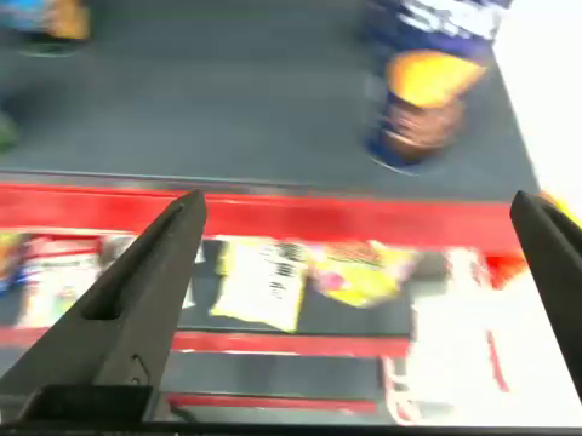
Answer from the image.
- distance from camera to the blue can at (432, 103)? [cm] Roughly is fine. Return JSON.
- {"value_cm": 23}
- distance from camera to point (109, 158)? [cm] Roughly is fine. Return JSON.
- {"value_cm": 31}
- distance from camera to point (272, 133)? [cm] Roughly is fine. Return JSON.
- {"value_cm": 32}
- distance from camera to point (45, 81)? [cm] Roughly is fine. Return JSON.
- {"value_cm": 36}
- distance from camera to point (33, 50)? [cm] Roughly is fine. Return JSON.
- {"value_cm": 38}
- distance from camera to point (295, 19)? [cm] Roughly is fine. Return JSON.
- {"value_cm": 40}
